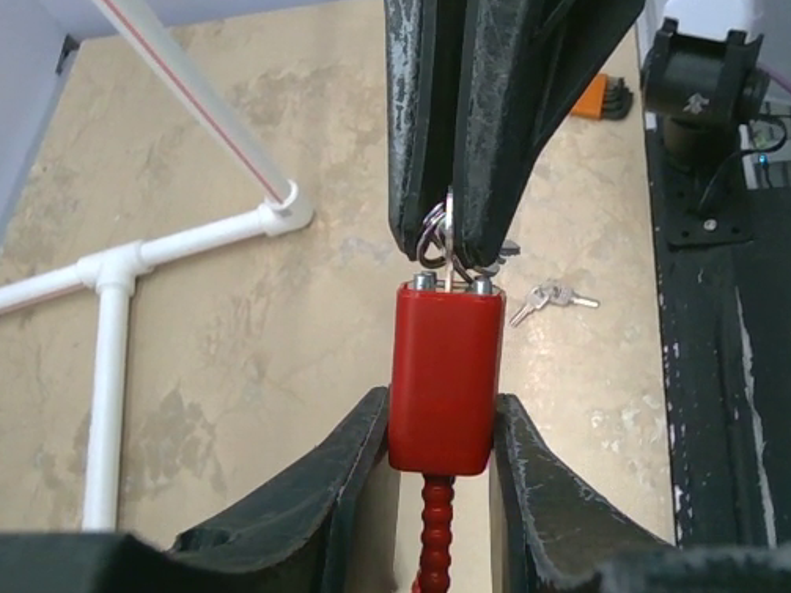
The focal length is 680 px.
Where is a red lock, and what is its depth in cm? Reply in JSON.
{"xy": [450, 323], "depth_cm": 11.0}
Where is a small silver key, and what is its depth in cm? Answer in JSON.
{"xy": [538, 296], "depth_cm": 58.3}
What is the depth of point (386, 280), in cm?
62.3
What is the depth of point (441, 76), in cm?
11.1
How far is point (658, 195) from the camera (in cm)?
59.8
